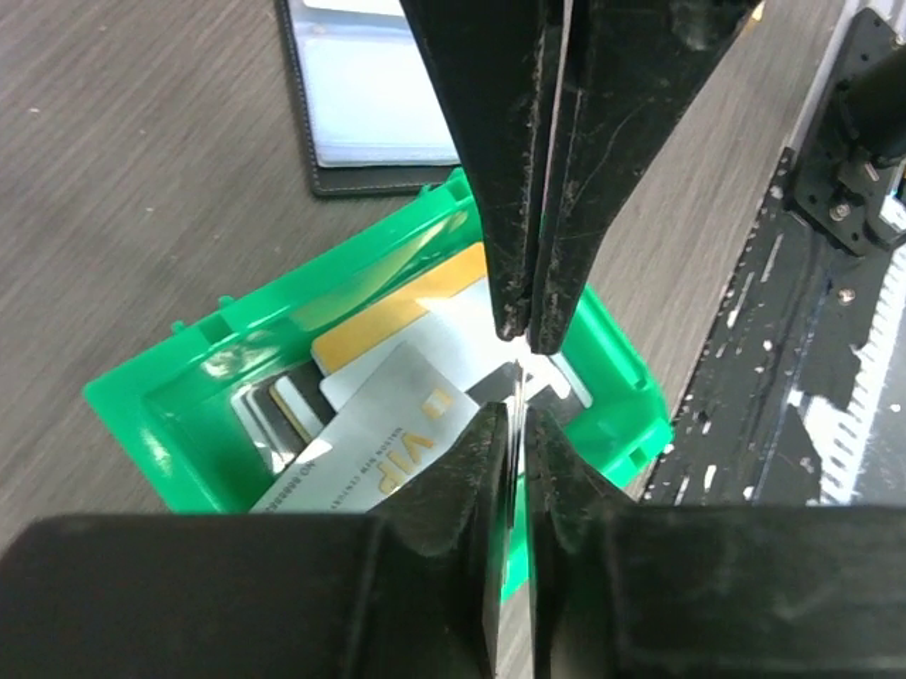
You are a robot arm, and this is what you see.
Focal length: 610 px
In image terms, the vertical direction the green bin at <159, 399> must move to reach the card holder at <388, 177> is up.
The card holder at <388, 177> lies, in relation to the green bin at <159, 399>, on the right side of it in the image.
toward the card holder at <388, 177>, the camera-relative depth direction for the green bin at <159, 399>: farther
